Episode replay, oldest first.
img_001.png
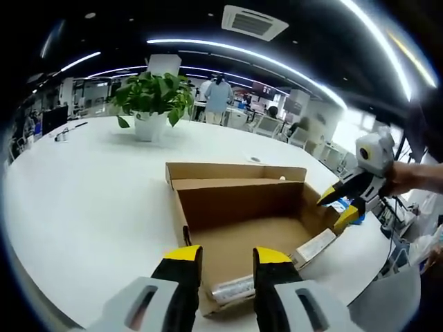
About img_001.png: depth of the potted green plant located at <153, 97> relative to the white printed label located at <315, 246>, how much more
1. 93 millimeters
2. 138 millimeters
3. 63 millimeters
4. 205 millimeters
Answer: 4.
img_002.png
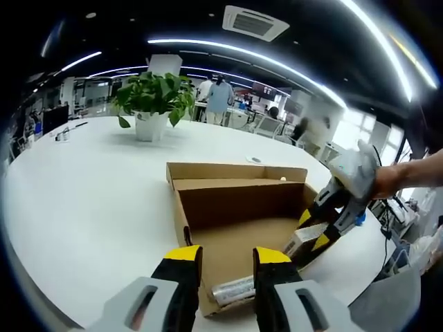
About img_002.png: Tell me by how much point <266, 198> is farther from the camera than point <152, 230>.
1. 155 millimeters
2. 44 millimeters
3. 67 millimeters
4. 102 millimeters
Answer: 3.
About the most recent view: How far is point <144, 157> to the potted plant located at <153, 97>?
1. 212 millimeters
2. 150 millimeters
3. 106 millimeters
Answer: 1.
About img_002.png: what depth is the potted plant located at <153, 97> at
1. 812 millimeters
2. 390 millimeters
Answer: 2.
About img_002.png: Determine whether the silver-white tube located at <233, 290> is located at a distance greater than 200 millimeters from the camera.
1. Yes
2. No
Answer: 2.
